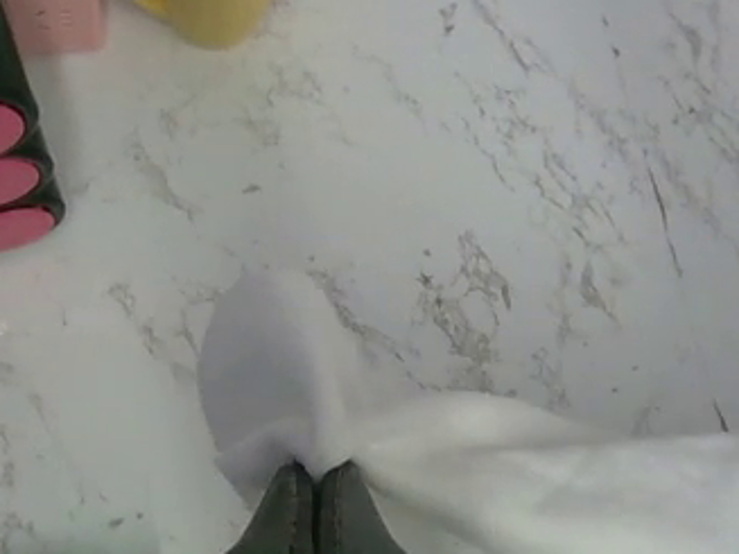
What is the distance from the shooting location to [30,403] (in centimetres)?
52.2

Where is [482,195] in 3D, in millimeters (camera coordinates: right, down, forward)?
(79, -56, 636)

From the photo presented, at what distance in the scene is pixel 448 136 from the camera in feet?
2.12

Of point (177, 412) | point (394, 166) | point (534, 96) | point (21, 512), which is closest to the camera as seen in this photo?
point (21, 512)

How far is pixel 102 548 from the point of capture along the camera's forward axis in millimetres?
504

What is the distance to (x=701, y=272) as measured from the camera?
0.66 m

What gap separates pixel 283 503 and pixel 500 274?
0.52m

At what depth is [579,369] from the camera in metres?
0.61

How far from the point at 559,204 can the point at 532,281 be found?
6.4 centimetres

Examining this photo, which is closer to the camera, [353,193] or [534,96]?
[353,193]

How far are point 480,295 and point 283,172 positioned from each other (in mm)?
157

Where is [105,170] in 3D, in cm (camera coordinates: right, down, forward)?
(-17.3, -6.9, 58.1)

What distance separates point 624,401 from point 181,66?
38.0 centimetres

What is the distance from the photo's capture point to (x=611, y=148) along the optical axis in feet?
2.21

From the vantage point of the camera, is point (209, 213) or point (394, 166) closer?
point (209, 213)

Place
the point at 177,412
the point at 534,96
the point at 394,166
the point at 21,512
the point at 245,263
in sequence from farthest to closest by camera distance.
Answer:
the point at 534,96, the point at 394,166, the point at 245,263, the point at 177,412, the point at 21,512

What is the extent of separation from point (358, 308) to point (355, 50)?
0.19 metres

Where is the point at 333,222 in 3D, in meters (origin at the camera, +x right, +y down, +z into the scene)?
(-0.025, -0.036, 0.604)

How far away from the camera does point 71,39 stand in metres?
0.59

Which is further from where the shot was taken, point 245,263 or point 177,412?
point 245,263

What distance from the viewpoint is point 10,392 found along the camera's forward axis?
0.52 meters

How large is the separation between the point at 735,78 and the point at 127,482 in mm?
549

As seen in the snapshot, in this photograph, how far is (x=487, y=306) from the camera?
61.0 centimetres
